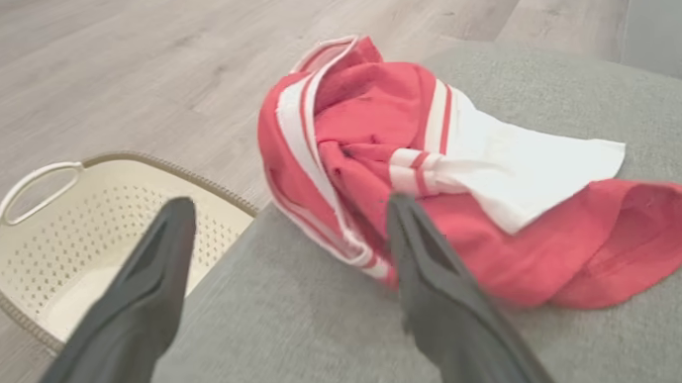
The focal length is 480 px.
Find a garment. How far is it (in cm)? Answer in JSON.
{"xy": [544, 257], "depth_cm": 19.3}
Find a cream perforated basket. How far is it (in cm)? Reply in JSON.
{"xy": [79, 236], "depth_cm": 62.0}
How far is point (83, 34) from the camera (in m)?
1.208
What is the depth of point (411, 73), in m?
0.253
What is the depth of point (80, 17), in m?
1.281
